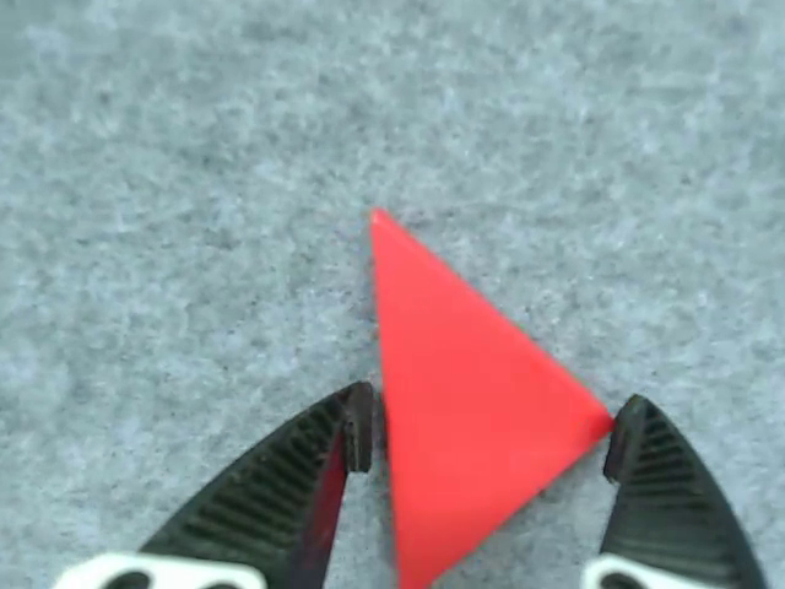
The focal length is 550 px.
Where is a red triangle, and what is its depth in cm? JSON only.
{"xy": [488, 420], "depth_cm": 11.2}
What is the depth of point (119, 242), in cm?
11.1
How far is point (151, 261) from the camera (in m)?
0.112
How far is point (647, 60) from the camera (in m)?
0.102
